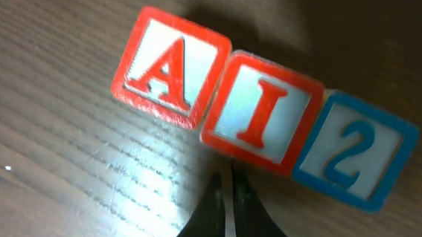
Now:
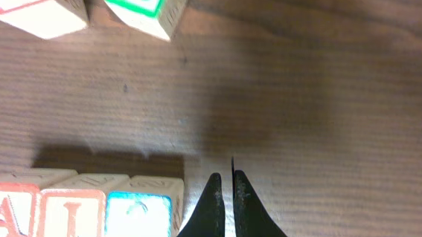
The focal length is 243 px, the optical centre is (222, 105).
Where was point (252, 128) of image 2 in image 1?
out of view
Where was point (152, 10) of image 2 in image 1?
out of view
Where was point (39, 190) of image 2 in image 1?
[232, 49]
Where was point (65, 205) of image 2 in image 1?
[262, 85]
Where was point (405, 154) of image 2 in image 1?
out of view
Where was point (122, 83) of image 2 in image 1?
out of view
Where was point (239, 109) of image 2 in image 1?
out of view
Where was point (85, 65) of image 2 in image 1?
out of view
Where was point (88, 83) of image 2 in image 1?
out of view
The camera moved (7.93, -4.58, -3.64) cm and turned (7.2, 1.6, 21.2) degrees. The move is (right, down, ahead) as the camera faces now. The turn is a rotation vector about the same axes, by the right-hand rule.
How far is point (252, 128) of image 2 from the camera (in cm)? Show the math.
In image 1: out of view, so can't triangulate
Estimated depth ≈ 13.8 cm
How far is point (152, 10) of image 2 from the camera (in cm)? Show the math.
In image 1: out of view, so can't triangulate
Estimated depth ≈ 11.2 cm
